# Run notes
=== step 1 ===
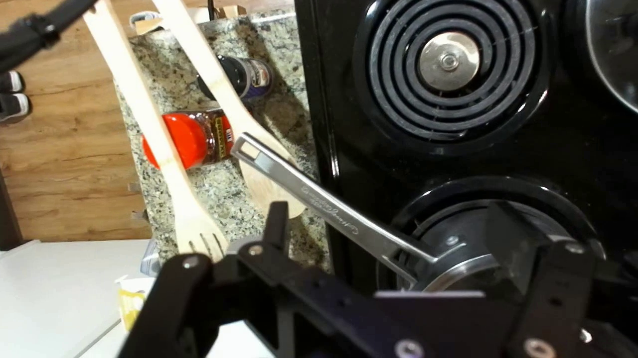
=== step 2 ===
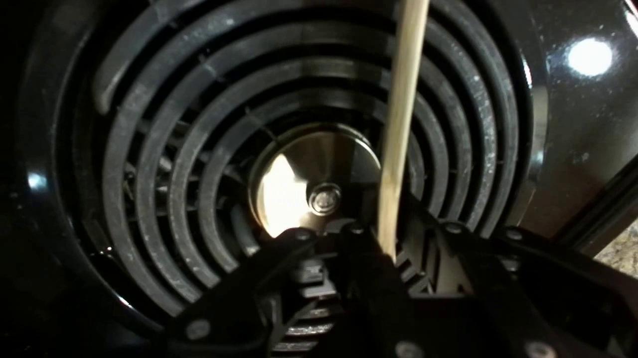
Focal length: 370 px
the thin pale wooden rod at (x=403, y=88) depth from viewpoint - 128 mm.
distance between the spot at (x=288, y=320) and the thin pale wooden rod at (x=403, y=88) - 87 mm.
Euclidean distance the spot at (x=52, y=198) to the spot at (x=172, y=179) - 50 mm.
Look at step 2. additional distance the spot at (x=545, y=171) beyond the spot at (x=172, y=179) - 49 mm.
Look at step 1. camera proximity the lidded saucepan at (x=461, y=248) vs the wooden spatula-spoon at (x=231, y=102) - The lidded saucepan.
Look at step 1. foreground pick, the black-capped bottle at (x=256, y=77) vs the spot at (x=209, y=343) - The spot at (x=209, y=343).
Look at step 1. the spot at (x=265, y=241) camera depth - 121 mm.
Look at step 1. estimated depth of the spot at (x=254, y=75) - 386 mm.
